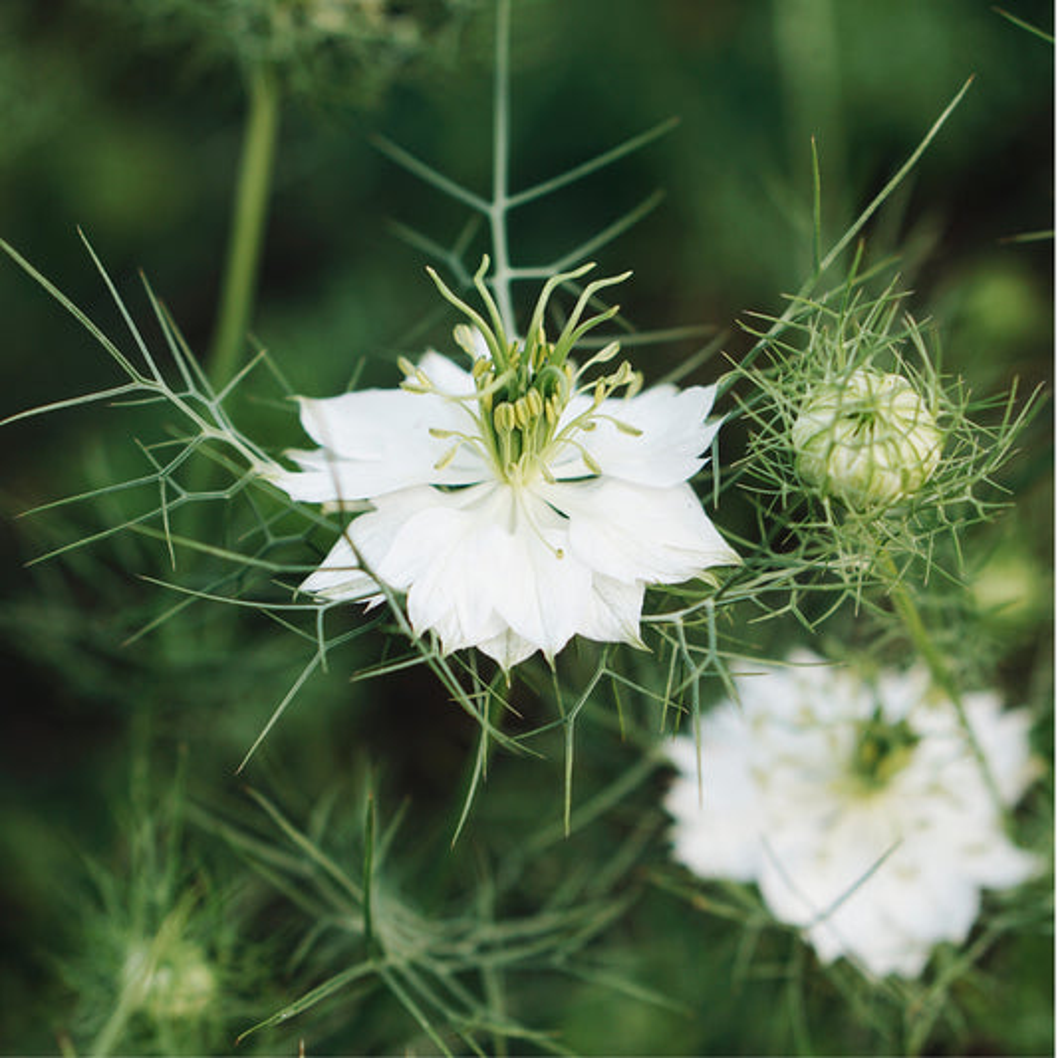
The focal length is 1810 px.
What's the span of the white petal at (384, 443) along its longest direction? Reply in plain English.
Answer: Looks like 1.9 cm.
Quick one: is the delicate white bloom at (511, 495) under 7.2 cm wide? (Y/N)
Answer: Y.
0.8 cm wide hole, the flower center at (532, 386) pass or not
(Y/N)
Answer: N.
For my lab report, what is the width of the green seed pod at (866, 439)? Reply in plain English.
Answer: The green seed pod at (866, 439): about 1.3 cm.
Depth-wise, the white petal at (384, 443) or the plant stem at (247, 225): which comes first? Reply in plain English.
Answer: The white petal sits closer.
